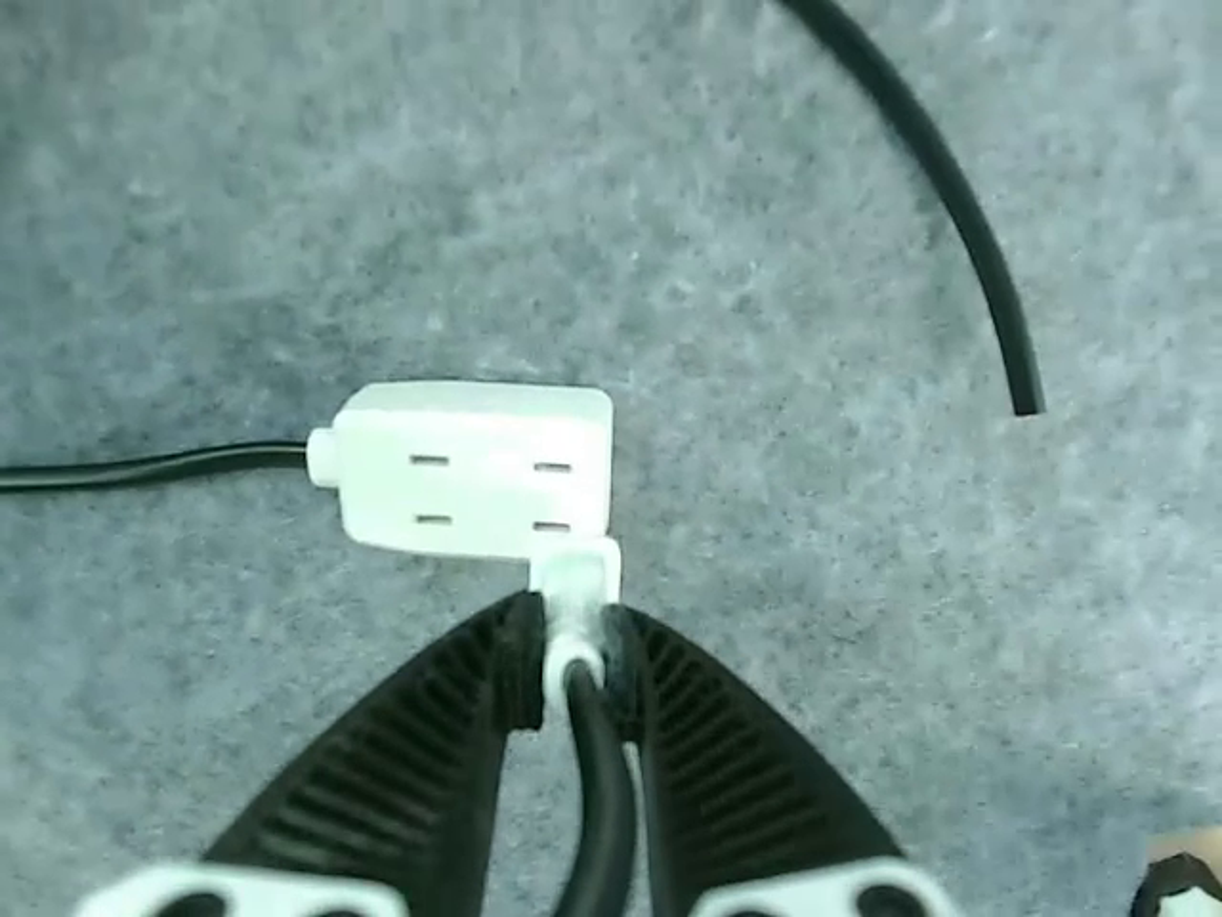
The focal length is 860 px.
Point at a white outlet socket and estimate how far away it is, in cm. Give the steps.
Position in the image: (468, 469)
Edge pixels: (307, 461), (609, 476)
Apparent size = sqrt((609 - 307)^2 + (476 - 461)^2) = 302 px
Physical size ≈ 5.5 cm
Depth = focal length * physical size / apparent size = 860 * 5.5 / 302 = 15.7 cm
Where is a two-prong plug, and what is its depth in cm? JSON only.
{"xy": [575, 575], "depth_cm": 14.3}
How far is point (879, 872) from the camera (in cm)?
7.6
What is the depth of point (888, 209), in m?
0.149
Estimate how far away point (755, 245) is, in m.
0.151
